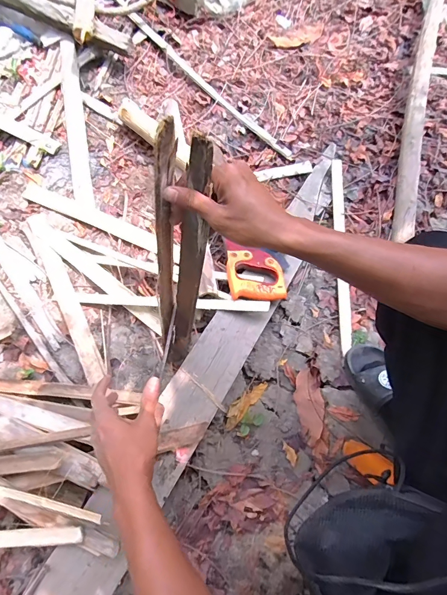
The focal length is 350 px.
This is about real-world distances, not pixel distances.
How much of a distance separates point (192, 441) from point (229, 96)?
927 millimetres

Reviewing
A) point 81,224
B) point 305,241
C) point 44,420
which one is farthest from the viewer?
point 81,224

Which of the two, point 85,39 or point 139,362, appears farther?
point 85,39

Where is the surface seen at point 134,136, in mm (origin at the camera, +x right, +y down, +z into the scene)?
(-245, -444, 950)

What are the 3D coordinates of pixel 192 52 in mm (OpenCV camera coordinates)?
(-103, -819, 1137)

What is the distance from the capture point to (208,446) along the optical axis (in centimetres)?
69.5

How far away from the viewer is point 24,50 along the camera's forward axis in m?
1.074

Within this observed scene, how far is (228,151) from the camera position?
92.4cm

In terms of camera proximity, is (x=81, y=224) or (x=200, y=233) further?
(x=81, y=224)

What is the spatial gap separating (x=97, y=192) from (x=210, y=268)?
40.8 cm

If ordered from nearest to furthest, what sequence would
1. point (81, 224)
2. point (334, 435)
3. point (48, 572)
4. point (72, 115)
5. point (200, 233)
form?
1. point (200, 233)
2. point (48, 572)
3. point (334, 435)
4. point (81, 224)
5. point (72, 115)

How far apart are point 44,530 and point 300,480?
0.441 metres

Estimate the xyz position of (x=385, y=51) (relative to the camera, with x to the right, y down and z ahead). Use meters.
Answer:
(0.503, -0.766, 1.044)

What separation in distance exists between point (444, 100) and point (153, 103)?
2.798 feet

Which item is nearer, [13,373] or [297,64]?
[13,373]

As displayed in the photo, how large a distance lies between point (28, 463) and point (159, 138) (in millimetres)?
544

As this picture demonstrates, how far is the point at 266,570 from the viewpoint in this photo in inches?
25.22

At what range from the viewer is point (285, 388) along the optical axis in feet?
2.444

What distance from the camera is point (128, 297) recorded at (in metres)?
0.776

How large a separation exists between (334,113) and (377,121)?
11.9cm

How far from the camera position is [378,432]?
0.710m

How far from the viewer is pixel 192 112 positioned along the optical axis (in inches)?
39.65

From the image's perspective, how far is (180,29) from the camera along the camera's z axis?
115.1 cm
